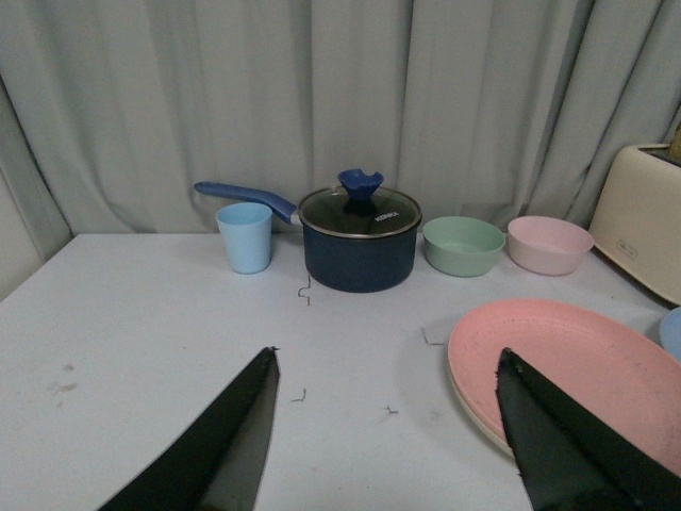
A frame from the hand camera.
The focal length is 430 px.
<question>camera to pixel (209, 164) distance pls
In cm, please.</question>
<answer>62.3 centimetres.</answer>
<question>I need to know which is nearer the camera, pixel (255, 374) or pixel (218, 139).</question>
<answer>Pixel (255, 374) is nearer the lens.</answer>
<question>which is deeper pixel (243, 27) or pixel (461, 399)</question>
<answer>Pixel (243, 27) is the more distant one.</answer>
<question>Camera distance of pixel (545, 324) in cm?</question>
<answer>Somewhere near 48.5 centimetres.</answer>
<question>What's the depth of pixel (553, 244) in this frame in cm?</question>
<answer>67.1 centimetres, roughly.</answer>
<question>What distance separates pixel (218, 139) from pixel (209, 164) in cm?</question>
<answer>Approximately 4.6 centimetres.</answer>
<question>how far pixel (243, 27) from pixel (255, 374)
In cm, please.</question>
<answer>Somewhere around 53.6 centimetres.</answer>
